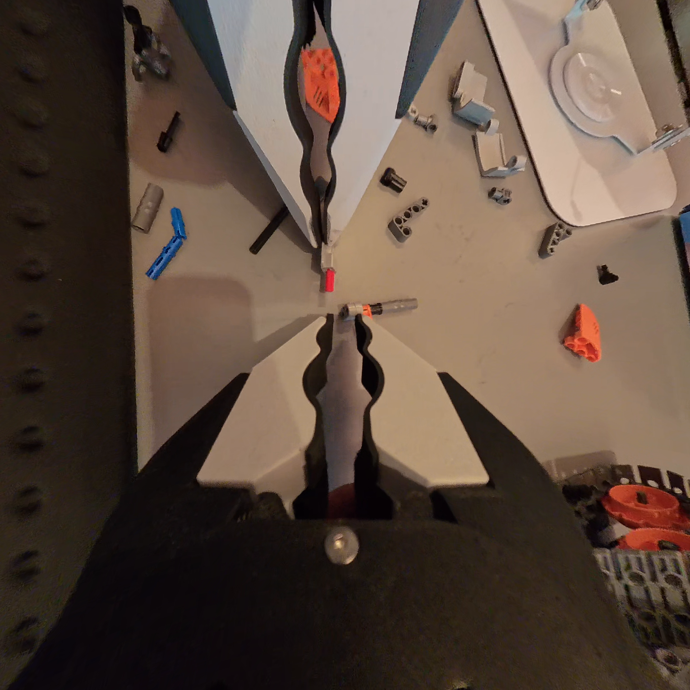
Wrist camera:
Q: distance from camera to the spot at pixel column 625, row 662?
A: about 41 mm
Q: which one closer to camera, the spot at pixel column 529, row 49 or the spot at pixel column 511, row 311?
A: the spot at pixel column 511, row 311
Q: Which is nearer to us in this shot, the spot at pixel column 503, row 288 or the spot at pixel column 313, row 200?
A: the spot at pixel column 313, row 200
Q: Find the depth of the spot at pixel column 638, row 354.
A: about 231 mm
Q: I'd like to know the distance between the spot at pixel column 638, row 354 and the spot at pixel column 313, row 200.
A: about 278 mm
